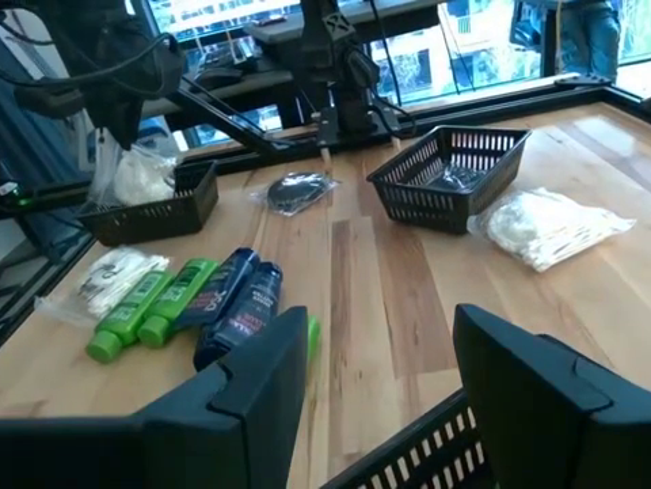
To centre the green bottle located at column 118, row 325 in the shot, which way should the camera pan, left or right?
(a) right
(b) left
(b) left
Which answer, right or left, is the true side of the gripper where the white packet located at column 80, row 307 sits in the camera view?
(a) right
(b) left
(b) left
